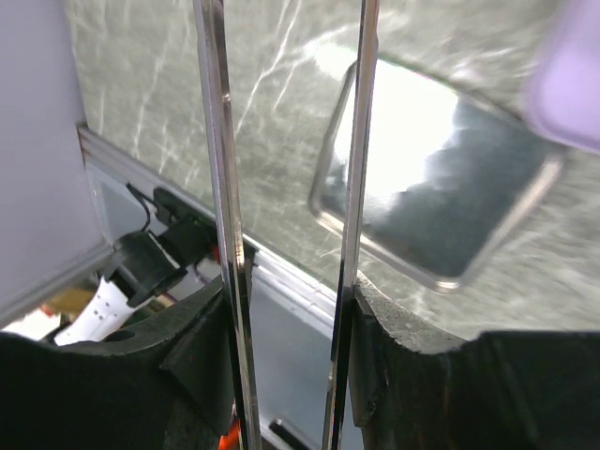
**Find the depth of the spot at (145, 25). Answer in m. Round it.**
Approximately 0.43 meters

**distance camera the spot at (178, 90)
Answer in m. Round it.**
Approximately 0.46 meters

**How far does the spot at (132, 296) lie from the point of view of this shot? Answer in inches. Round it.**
Approximately 19 inches

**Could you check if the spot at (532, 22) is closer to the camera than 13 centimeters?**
No

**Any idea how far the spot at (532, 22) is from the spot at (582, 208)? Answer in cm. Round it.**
Approximately 14 centimeters

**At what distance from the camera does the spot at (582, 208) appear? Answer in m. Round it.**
Approximately 0.28 meters

